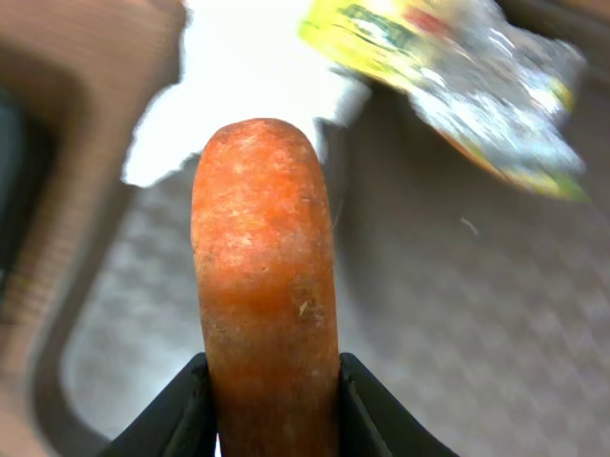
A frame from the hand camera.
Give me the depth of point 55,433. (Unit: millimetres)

Maybe 205 mm.

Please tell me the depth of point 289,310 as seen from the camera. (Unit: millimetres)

Approximately 76 mm.

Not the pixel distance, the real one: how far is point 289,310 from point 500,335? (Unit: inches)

Just about 6.7 in.

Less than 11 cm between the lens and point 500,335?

No

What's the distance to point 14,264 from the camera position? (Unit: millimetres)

Close to 204 mm.

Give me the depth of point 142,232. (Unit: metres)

0.205 m.

